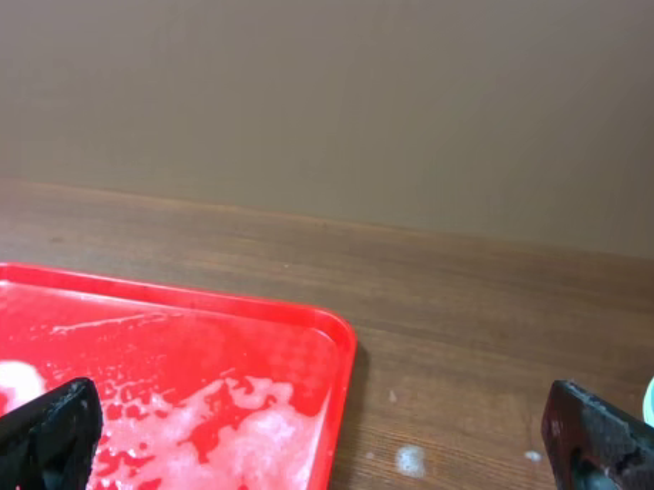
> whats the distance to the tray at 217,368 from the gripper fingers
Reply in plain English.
About 29.4 cm from the tray at 217,368.
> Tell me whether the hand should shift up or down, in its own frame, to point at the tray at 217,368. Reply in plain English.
The gripper should go down.
